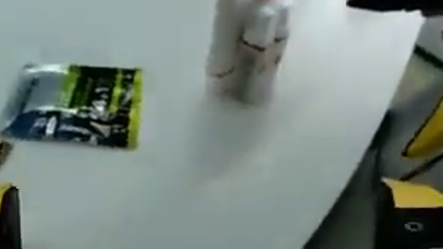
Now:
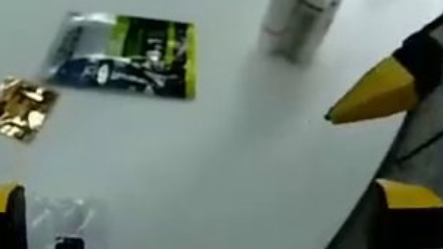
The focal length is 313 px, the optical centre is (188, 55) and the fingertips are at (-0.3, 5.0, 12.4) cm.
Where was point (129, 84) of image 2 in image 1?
[74, 135]
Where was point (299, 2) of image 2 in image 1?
[240, 42]
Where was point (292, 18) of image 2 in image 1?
[235, 59]
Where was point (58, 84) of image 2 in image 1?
[11, 136]
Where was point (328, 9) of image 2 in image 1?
[273, 47]
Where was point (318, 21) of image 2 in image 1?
[262, 60]
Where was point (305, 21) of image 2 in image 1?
[247, 62]
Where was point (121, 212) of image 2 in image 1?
out of view
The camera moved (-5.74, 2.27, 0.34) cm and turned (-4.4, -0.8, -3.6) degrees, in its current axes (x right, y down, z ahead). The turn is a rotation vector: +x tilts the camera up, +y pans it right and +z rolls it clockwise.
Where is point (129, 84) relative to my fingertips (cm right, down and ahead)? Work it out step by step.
Match in image 1: (74, 135)
Lens distortion: too large to triangulate
Depth by eye ≈ 30.0 cm
Right of the camera = (x - centre x) × depth / focal length = (129 - 188) × 30.0 / 313 = -5.7 cm
Down from the camera = (y - centre y) × depth / focal length = (84 - 55) × 30.0 / 313 = 2.8 cm
From the fingertips = (right, down, depth) - fingertips = (-5.7, 2.8, 30.0) - (-0.3, 5.0, 12.4) = (-5.4, -2.2, 17.6) cm
Between the fingers? no
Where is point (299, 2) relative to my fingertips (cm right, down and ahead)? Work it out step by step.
Match in image 1: (240, 42)
Lens distortion: too large to triangulate
Depth by eye ≈ 31.4 cm
Right of the camera ≈ 11.8 cm
Down from the camera ≈ -5.6 cm
From the fingertips = (right, down, depth) - fingertips = (11.8, -5.6, 31.4) - (-0.3, 5.0, 12.4) = (12.1, -10.6, 19.0) cm
Between the fingers? no
